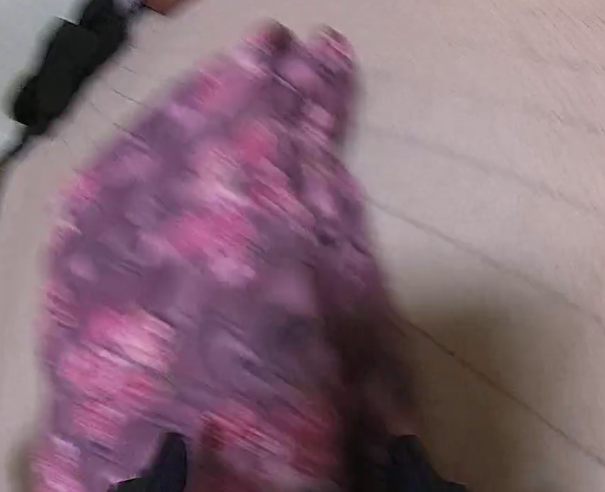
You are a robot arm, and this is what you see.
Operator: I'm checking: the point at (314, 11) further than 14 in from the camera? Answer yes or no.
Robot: No.
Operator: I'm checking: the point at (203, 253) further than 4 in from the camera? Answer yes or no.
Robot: Yes.
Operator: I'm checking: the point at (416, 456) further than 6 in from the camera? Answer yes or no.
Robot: No.
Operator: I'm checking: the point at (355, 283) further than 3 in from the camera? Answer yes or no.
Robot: Yes.
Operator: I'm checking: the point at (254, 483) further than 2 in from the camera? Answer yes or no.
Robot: Yes.
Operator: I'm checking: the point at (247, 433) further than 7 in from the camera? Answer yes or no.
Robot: No.
